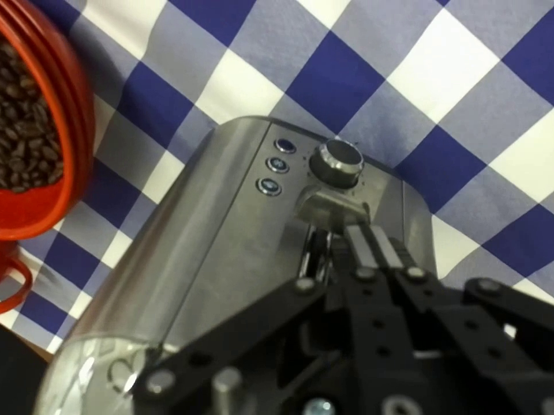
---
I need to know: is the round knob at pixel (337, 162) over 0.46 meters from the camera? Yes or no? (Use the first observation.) no
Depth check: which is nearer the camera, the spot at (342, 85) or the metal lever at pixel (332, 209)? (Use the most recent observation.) The metal lever at pixel (332, 209), it seems.
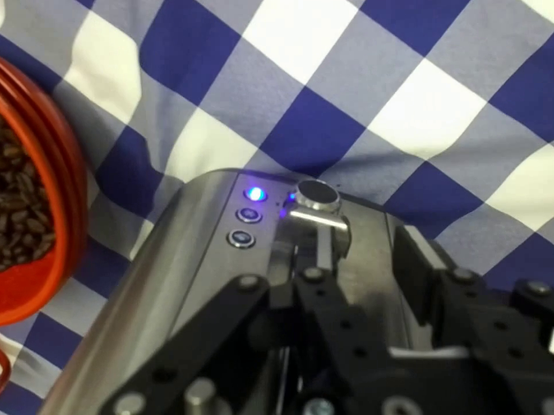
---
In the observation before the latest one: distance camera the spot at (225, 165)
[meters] The spot at (225, 165) sits about 0.20 meters away.
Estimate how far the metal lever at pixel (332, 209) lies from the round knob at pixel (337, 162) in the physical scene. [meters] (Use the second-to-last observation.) roughly 0.04 meters
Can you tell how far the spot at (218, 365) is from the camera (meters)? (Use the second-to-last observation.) Depth: 0.09 meters.
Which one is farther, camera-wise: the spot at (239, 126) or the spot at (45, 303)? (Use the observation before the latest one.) That would be the spot at (45, 303).
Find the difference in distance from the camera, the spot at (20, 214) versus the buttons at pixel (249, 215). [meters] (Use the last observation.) 0.05 meters.
